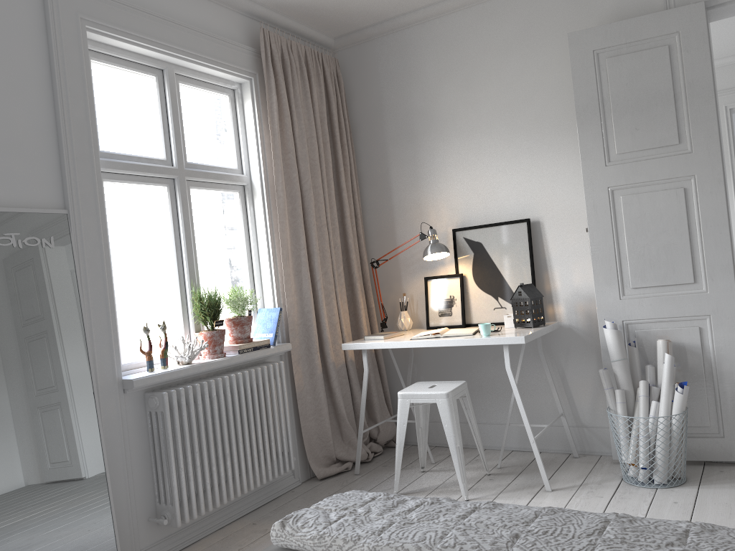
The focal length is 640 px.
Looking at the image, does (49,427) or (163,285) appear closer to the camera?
(49,427)

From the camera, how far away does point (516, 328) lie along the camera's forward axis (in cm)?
354

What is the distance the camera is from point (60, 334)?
2.49 m

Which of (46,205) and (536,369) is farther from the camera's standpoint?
(536,369)

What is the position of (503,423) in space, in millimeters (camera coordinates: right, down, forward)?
(838, 927, 3923)

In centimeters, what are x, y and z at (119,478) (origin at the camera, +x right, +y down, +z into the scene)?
(-105, 87, 268)

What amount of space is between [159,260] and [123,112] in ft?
2.38

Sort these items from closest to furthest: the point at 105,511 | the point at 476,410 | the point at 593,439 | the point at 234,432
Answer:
the point at 105,511 < the point at 234,432 < the point at 593,439 < the point at 476,410

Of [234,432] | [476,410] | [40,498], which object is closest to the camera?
[40,498]

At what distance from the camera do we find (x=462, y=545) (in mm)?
1252

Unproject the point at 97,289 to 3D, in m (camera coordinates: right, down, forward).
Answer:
(-1.14, 0.07, 2.68)

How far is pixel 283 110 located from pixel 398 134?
2.78ft

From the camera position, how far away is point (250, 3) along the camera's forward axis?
143 inches

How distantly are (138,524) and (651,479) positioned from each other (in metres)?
2.43

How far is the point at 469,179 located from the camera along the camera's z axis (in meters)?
3.96

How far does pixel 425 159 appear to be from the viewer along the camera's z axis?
13.5 feet

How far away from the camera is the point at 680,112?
3266 mm

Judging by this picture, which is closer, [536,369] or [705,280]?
[705,280]

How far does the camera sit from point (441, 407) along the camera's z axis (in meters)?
3.22

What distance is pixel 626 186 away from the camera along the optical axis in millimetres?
3370

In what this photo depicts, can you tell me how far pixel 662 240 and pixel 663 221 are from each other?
0.33 ft

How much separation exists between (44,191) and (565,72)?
9.10 feet

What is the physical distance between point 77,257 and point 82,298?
174 millimetres
